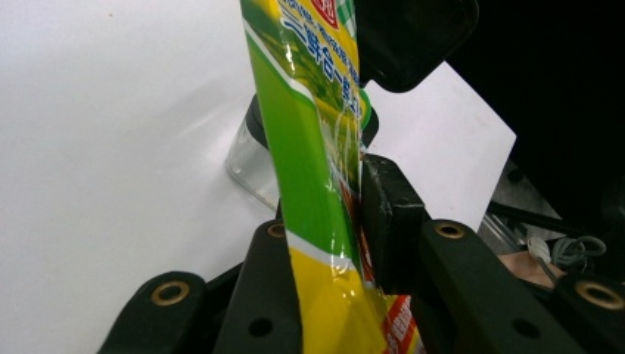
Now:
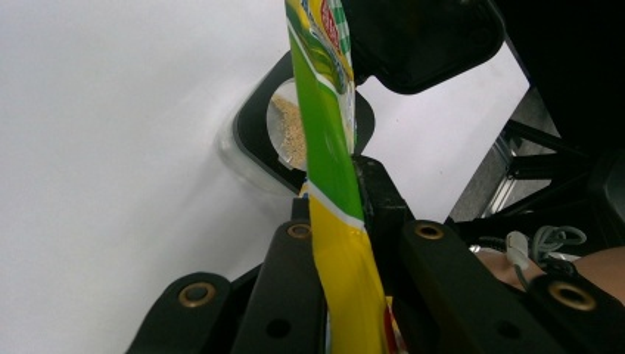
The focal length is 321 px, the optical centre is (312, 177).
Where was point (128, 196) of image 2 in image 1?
[135, 207]
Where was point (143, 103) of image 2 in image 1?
[161, 125]
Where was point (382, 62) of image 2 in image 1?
[379, 65]
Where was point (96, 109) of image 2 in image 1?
[117, 126]
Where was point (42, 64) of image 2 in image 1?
[76, 87]
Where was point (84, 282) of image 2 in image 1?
[72, 297]
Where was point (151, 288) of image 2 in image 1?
hidden
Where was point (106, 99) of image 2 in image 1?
[128, 119]
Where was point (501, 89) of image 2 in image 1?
[491, 137]
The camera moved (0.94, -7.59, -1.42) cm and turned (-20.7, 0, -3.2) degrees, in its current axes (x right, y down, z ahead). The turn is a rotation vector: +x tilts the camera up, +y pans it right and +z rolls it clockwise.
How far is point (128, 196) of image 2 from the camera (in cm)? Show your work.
Match in image 1: (135, 207)
Lens distortion: small
With the camera's turn undone = (135, 207) rotated by (20.7, 0, 3.2) degrees = (130, 78)
Disparity in y = 78 - 196 = -118 px
Pixels from centre = 78 - 177 = -99 px
Depth = (focal length · move down - pixels from centre · move ahead) / disparity = (321 · (-7.59) - (-99) · (-1.42)) / (-118) = (-2436.39 - 140.58) / (-118) = -2576.97 / (-118) = 21.8 cm
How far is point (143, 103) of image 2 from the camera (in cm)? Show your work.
Match in image 1: (161, 125)
Lens distortion: small
With the camera's turn undone = (161, 125) rotated by (20.7, 0, 3.2) degrees = (146, -18)
Disparity in y = -18 - 103 = -121 px
Pixels from centre = -18 - 177 = -195 px
Depth = (focal length · move down - pixels from centre · move ahead) / disparity = (321 · (-7.59) - (-195) · (-1.42)) / (-121) = (-2436.39 - 276.9) / (-121) = -2713.29 / (-121) = 22.4 cm
